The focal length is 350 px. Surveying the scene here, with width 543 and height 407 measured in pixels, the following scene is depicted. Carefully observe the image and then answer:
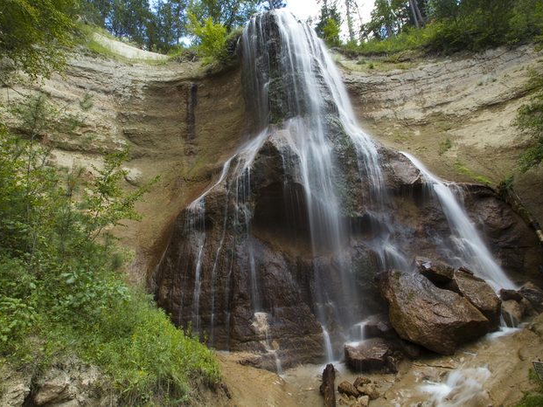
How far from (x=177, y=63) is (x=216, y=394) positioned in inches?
678

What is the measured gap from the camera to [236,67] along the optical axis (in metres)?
16.9

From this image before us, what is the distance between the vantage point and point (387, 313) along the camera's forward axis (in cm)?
851

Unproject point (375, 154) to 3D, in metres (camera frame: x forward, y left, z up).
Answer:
(11.41, -3.38, 1.60)

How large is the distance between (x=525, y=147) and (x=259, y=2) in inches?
829

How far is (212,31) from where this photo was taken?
17.8 meters

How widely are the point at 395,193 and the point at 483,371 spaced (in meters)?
5.78

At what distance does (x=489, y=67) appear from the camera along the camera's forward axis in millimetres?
15651

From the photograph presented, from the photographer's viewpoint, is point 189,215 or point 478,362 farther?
point 189,215

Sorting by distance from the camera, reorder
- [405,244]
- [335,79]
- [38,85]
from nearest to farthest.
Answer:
[405,244] < [38,85] < [335,79]

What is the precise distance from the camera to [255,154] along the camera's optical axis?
10.7 meters

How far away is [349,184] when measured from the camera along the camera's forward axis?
10.7 m

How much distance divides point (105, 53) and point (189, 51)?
438 centimetres

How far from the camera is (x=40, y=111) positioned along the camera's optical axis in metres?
6.09

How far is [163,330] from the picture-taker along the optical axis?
18.7 feet

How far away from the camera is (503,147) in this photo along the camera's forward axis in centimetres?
1269

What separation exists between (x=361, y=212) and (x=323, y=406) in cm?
548

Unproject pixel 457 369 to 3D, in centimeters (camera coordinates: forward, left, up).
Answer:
(642, -343, -305)

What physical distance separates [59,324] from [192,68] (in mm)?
15922

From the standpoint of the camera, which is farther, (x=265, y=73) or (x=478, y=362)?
(x=265, y=73)

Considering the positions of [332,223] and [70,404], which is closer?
[70,404]

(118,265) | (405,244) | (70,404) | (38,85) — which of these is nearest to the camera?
(70,404)

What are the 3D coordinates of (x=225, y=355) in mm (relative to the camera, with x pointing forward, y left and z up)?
(7933, 1029, -3386)
